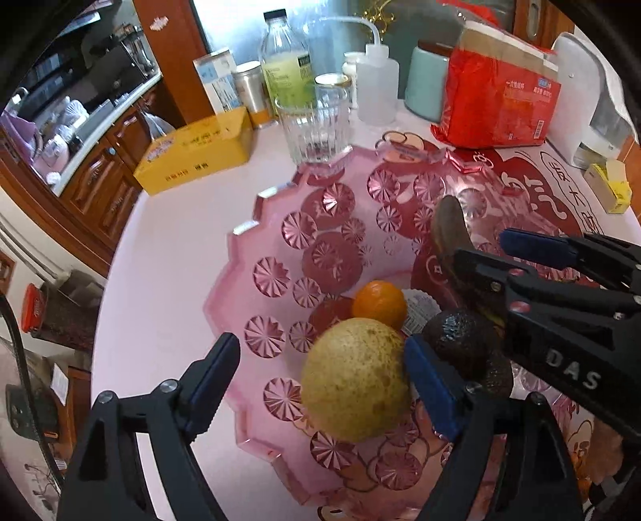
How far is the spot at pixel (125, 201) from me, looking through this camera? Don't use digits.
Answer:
ninety-six centimetres
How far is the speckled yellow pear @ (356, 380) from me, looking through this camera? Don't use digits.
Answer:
eleven centimetres
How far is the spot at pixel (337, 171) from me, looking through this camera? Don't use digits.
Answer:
nineteen centimetres
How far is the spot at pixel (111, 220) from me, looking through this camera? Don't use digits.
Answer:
eighty-seven centimetres
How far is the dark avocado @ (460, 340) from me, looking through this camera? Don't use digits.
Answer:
thirteen centimetres
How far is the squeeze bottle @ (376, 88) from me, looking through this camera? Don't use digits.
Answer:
twenty-seven centimetres
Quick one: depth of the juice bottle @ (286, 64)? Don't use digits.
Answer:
twenty-four centimetres
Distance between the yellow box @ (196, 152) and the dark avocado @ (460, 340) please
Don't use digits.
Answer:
thirty-five centimetres
